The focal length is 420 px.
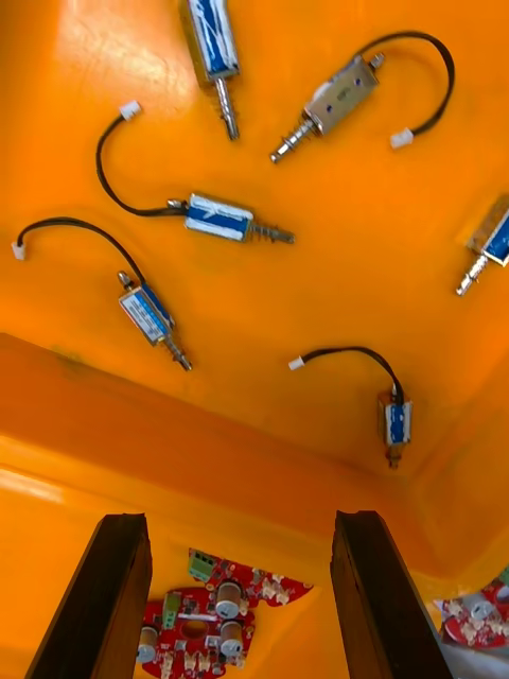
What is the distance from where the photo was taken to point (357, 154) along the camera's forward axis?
0.639 feet

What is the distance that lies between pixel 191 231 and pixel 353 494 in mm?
177

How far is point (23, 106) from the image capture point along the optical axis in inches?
7.09

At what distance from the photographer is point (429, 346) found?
0.774ft

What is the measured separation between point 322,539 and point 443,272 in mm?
150

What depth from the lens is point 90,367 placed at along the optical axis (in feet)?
0.763

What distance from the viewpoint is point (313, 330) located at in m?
0.230

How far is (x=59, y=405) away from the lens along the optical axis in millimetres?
200

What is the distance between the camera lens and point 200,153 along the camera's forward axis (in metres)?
0.191

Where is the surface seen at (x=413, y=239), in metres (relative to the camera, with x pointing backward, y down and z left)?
(-0.211, -0.046, -0.086)

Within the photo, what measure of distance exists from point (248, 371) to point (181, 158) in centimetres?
11.7

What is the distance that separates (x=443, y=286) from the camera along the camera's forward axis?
0.222m

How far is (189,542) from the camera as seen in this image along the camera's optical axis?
0.199 metres

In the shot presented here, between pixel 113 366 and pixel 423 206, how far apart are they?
0.183 m

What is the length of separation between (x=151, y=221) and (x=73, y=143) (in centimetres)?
4.7

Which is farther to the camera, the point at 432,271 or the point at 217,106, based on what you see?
the point at 432,271

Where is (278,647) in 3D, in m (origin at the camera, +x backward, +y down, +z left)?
(-0.334, 0.258, -0.027)

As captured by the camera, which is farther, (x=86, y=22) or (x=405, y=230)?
(x=405, y=230)

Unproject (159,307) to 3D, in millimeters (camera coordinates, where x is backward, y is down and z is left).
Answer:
(-211, -11, 43)

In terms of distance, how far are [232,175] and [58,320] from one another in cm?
11.8

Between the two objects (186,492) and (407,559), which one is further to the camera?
(407,559)
